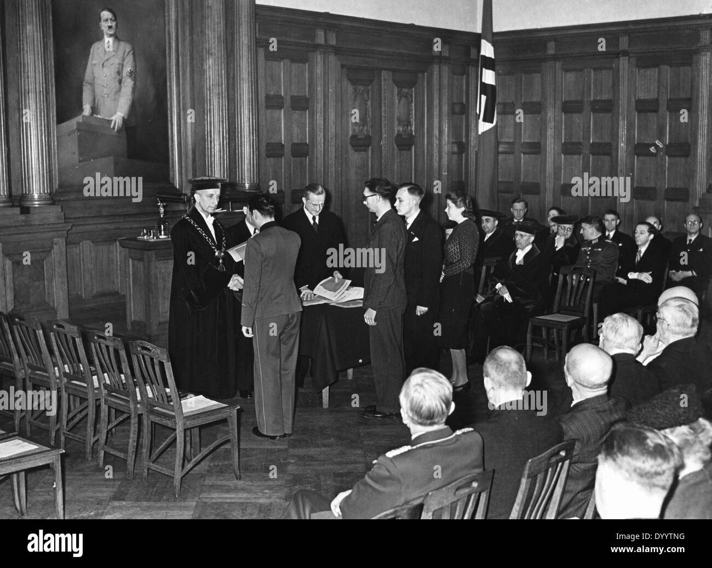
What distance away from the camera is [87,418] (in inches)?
232

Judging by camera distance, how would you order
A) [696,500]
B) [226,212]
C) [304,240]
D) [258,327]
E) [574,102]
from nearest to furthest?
[696,500], [258,327], [304,240], [226,212], [574,102]

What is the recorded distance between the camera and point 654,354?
17.0 feet

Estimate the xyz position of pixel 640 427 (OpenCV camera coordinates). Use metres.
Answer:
(0.89, 0.45, 2.64)

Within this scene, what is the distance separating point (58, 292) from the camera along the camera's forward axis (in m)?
7.68

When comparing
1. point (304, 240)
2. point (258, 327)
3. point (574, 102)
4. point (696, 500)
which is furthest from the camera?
point (574, 102)

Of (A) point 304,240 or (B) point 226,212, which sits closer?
(A) point 304,240

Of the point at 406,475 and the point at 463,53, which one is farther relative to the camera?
the point at 463,53

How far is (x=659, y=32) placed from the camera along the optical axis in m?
10.4

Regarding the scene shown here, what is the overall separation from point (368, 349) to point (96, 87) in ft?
13.1

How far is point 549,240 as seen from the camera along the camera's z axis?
8.89 m

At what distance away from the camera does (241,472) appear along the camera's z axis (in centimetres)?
530

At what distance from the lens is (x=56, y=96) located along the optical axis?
26.1ft

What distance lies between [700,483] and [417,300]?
341 cm

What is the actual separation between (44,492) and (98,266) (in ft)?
12.4

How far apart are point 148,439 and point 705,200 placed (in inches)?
304

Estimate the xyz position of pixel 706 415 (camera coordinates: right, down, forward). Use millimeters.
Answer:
(1672, 626, 4035)

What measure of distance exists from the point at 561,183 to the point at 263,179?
13.5ft

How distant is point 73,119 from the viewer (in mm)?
8133

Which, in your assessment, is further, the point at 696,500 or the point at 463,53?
the point at 463,53

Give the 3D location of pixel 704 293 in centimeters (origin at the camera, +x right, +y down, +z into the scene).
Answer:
(387, 10, 942)

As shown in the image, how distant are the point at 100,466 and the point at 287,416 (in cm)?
128

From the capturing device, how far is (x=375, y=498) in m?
3.09
